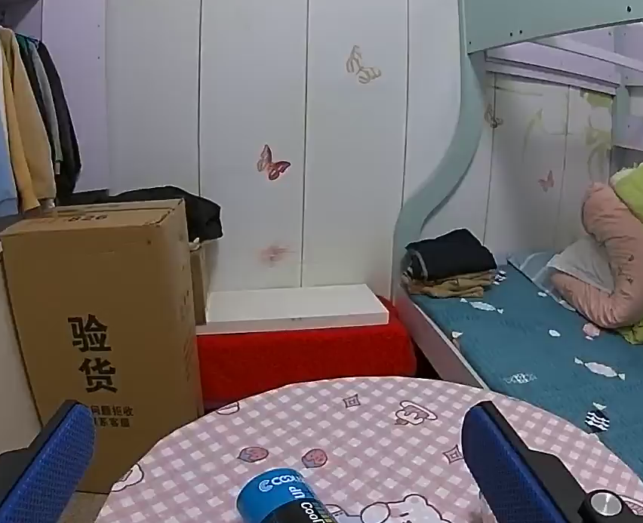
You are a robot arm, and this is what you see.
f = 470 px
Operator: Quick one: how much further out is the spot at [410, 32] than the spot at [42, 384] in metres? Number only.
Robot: 0.59
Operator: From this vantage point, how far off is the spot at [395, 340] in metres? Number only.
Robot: 1.58
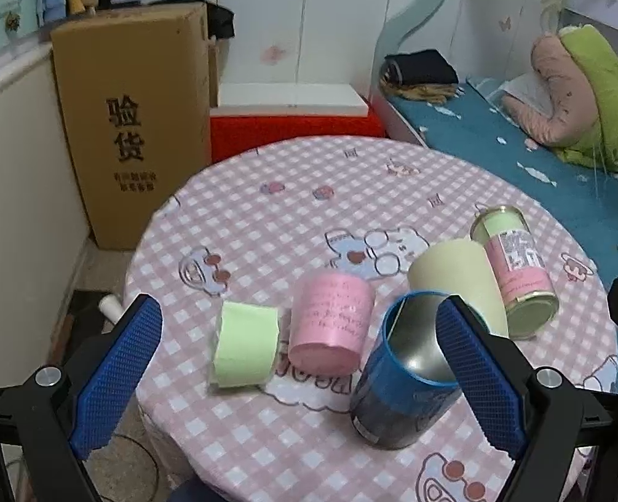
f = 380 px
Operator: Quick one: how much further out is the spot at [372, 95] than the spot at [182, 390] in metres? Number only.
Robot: 1.46
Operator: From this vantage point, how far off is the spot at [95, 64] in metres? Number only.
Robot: 0.83
